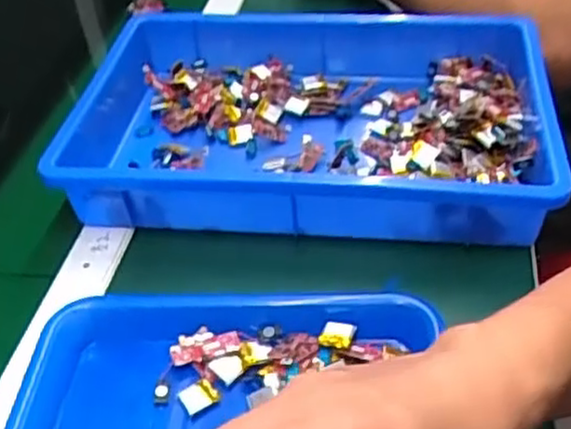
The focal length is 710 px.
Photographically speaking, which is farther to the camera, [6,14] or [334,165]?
[6,14]

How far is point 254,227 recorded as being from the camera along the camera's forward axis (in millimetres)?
528

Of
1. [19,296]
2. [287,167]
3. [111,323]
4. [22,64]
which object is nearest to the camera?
[111,323]

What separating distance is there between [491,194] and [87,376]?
0.279m

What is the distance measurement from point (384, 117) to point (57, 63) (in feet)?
3.217

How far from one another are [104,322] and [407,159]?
0.849 ft

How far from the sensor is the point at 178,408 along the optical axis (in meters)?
0.423

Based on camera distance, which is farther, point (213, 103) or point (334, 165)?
point (213, 103)

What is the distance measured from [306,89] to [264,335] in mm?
273

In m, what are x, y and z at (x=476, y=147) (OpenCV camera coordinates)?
(0.147, -0.051, 0.550)

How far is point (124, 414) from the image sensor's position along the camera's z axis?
0.424 metres

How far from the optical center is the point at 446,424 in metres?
0.246

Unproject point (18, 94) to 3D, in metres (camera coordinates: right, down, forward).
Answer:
(-0.524, -0.235, 1.415)

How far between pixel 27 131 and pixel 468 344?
4.470 feet

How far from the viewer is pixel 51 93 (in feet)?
4.802

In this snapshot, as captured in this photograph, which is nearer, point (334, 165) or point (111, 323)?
point (111, 323)

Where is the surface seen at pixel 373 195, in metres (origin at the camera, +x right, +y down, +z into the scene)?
(0.059, -0.013, 0.478)

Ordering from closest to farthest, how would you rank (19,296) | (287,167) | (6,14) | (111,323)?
(111,323) → (19,296) → (287,167) → (6,14)

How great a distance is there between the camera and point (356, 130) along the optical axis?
61.3 centimetres

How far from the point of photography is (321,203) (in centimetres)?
49.3

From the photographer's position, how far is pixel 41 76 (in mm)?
1417

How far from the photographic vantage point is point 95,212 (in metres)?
0.539

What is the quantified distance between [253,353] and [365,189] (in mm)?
130
